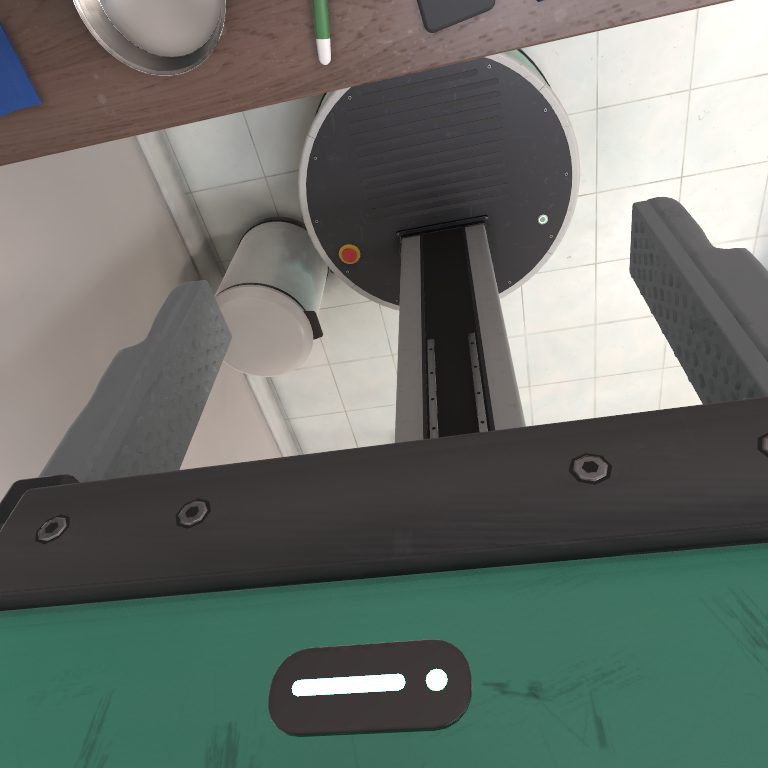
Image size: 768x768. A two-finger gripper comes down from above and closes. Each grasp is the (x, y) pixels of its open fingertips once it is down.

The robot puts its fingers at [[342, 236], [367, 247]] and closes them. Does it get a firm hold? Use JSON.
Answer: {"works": false, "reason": "misses"}

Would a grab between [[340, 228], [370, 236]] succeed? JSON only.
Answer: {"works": false, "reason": "misses"}

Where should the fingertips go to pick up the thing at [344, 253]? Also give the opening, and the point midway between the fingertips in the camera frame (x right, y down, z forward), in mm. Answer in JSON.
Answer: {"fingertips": [[337, 251], [362, 256]], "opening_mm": 56, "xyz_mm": [-76, -285, 1328]}

